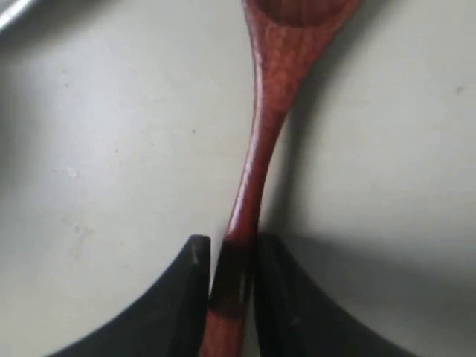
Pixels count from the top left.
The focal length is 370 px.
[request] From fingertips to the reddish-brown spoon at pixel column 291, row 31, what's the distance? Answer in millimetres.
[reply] 72 mm.
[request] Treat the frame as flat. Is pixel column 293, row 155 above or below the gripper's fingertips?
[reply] Above.
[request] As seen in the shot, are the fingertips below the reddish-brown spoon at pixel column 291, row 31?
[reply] Yes.
